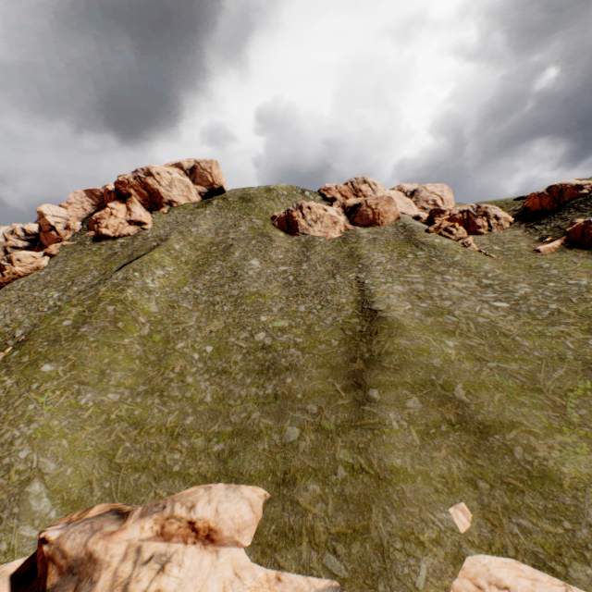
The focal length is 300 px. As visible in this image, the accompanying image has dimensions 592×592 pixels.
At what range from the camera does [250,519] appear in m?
16.1

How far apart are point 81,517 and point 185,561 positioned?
21.7 ft

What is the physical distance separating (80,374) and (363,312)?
2808 cm

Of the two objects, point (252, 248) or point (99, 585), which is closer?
point (99, 585)

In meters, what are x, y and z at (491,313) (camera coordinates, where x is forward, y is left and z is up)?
(28.72, -18.98, -1.66)

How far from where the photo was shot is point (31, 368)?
2759cm

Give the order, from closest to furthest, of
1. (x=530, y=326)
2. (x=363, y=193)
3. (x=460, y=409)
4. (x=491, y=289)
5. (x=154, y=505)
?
(x=154, y=505)
(x=460, y=409)
(x=530, y=326)
(x=491, y=289)
(x=363, y=193)

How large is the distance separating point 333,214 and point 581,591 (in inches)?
2137

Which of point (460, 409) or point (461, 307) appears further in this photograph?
point (461, 307)

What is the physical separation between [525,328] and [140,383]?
35420 mm

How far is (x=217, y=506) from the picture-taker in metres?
15.9

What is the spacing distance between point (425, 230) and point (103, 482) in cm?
4891

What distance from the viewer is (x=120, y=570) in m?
13.5

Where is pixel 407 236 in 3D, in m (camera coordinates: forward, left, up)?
(46.28, -17.43, 9.33)

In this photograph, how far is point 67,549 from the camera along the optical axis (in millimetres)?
14250

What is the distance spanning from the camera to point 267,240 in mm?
54719

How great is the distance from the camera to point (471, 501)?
592 inches

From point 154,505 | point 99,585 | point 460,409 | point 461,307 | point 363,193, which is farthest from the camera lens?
point 363,193

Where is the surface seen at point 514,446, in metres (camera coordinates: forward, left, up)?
(16.75, -12.38, -8.51)

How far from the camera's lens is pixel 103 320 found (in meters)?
34.3

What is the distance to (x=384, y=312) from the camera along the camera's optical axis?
2969 centimetres

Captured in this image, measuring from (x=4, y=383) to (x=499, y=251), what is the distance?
5773cm

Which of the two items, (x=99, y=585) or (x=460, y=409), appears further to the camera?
(x=460, y=409)
